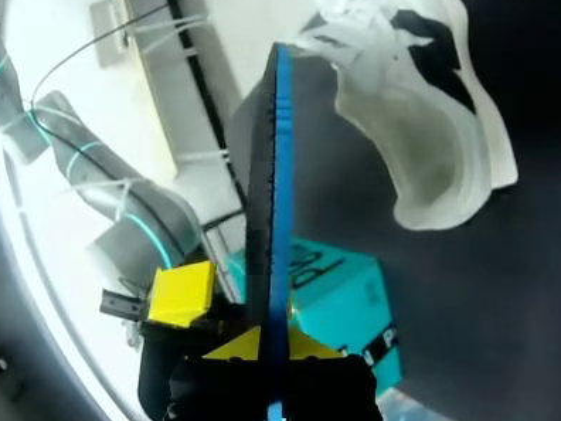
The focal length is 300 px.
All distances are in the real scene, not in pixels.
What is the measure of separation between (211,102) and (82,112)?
1464mm

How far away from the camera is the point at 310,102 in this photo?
45.0cm

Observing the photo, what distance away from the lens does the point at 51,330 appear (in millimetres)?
1989

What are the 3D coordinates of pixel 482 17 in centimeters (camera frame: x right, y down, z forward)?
(17.3, -16.5, 17.1)

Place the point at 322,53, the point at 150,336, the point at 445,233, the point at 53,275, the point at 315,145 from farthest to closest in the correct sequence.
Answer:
the point at 53,275 → the point at 315,145 → the point at 445,233 → the point at 150,336 → the point at 322,53

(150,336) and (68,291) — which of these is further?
(68,291)

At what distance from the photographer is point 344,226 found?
507 mm

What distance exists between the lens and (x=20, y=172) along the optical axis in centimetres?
225.5

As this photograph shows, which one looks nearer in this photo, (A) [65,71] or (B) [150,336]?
(B) [150,336]

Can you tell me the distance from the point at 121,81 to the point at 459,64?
3.374 metres

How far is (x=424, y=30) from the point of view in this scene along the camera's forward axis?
0.601ft

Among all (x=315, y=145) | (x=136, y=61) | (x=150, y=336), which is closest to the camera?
(x=150, y=336)

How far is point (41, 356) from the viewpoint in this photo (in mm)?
2020

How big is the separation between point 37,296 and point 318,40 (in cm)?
306.1

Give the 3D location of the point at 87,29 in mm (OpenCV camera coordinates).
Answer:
(-2258, -2147, 2488)

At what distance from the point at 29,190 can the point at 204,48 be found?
2415 mm

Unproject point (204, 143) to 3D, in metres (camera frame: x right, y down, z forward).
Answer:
(-0.828, -0.732, 3.157)

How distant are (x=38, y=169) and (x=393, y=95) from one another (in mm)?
3387

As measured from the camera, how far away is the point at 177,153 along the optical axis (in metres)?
3.024

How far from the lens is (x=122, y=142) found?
8.925 ft

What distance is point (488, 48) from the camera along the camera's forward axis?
0.183m

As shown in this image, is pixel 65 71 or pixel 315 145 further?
pixel 65 71

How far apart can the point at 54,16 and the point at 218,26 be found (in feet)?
7.599
